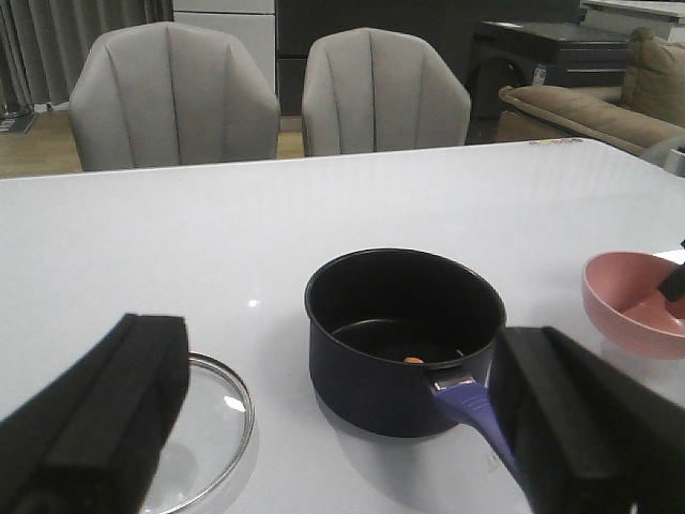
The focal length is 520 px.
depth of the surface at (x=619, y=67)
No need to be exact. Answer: ~2027 mm
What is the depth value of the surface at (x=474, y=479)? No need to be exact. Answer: ~401 mm
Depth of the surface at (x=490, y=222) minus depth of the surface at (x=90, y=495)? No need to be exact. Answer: ~718 mm
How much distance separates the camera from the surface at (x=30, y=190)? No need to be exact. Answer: ~811 mm
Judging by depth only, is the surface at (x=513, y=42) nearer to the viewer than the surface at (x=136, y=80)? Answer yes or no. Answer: No
